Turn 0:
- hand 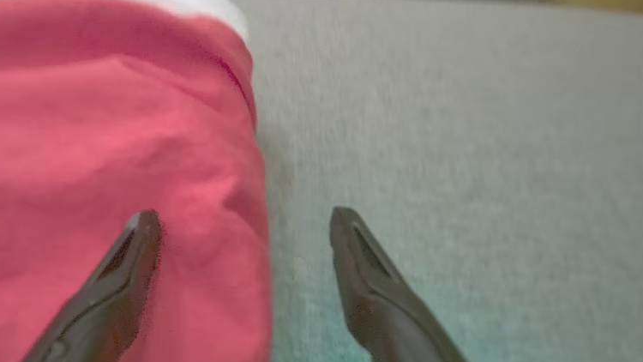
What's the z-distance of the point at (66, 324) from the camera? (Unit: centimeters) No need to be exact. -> Approx. 7 cm
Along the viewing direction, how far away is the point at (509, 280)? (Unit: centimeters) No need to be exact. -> Approx. 14 cm
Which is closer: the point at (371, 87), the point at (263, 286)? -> The point at (263, 286)
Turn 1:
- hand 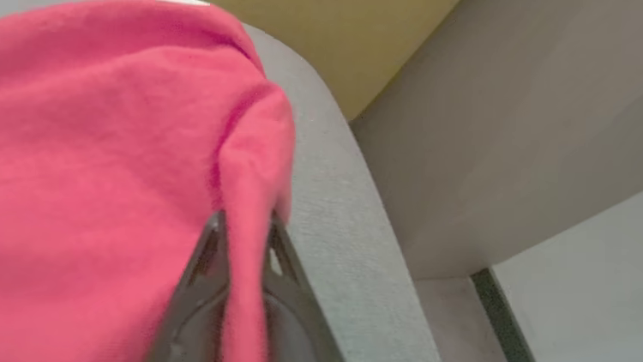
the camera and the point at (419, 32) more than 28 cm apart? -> Yes
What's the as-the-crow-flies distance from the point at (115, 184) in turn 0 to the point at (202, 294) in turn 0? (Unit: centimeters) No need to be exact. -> Approx. 3 cm
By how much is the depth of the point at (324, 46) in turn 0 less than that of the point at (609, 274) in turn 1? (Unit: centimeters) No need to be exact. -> 41 cm
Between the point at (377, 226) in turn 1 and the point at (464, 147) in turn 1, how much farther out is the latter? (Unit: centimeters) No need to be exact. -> Approx. 22 cm
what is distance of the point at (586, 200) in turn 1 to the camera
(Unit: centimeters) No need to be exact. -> Approx. 58 cm
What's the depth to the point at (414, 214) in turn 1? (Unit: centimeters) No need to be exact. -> Approx. 56 cm
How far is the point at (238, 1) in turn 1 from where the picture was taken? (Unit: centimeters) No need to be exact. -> Approx. 39 cm
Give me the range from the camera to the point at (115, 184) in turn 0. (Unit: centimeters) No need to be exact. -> Approx. 10 cm
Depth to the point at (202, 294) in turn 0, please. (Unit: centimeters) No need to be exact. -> Approx. 9 cm
